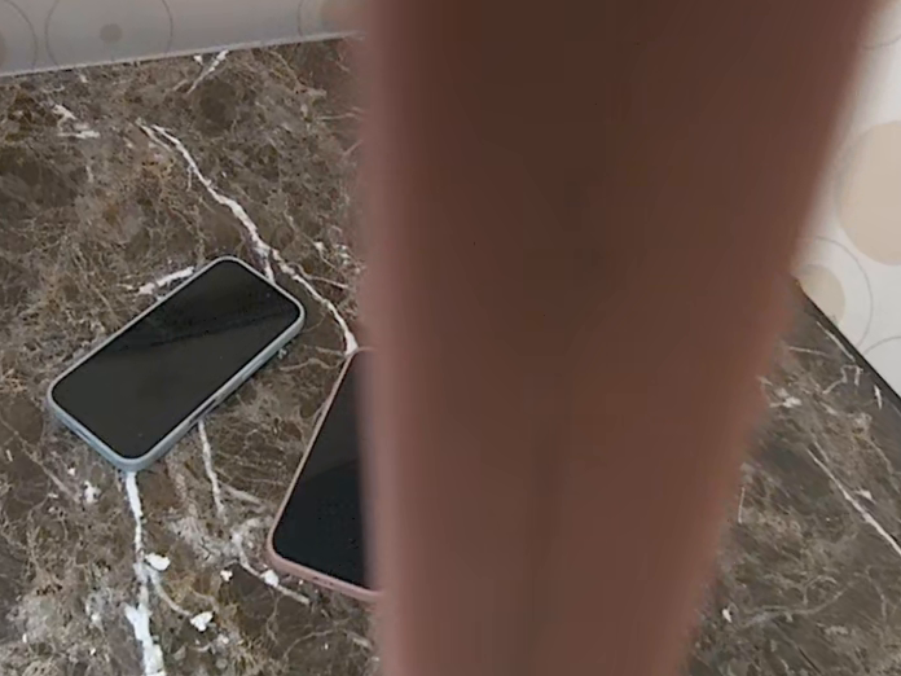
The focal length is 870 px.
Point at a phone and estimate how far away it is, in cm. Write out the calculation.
Pixel: (175, 361)
Endpoints: (84, 438), (266, 277)
Span in the image = √((266 − 84)² + (438 − 277)²) = 243 px
Real span ≈ 15.1 cm
Depth = focal length × real span / span in the image = 870 × 15.1 / 243 = 54.1 cm
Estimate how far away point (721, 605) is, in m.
0.519
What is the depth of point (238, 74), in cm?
72.9
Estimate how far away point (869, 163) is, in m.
0.692
